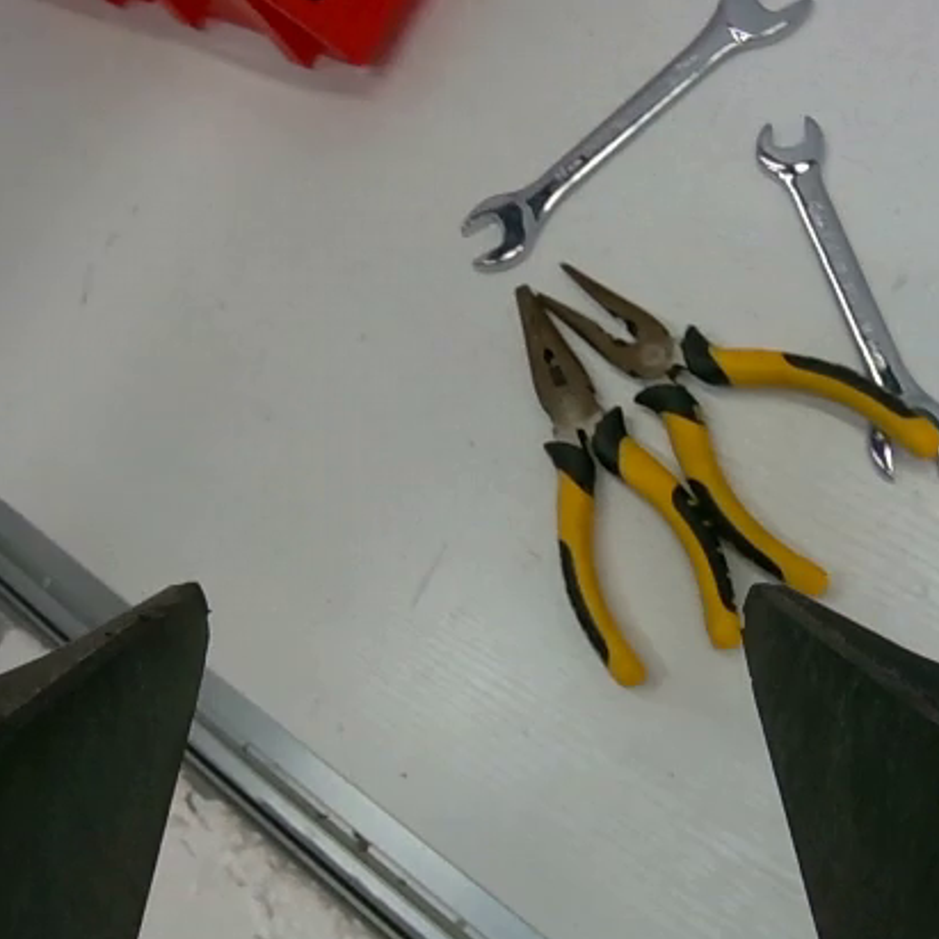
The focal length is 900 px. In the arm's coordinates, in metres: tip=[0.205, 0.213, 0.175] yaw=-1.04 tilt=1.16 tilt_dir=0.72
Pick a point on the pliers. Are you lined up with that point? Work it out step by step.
Pliers: pixel (643, 492)
Where the gripper would land if lowered vertically: (688, 672)
Gap right in the picture ≈ -0.009 m
Gap up in the picture ≈ 0.063 m
Picture right, in the arm's axes = (cos(yaw), sin(yaw)) = (cos(-1.04), sin(-1.04)) = (0.506, -0.862)
Picture up, in the arm's axes = (-sin(yaw), cos(yaw)) = (0.862, 0.506)
Move = gap right × picture right + gap up × picture up = -0.009 × (0.506, -0.862) + 0.063 × (0.862, 0.506) = (0.050, 0.040) m
New position = tip + move = (0.205, 0.213) + (0.050, 0.040) = (0.255, 0.253) m
Distance to move = √(0.050² + 0.040²) = 0.064 m
Lined up (within 0.02 m)? 0.064 ≥ 0.02, so no
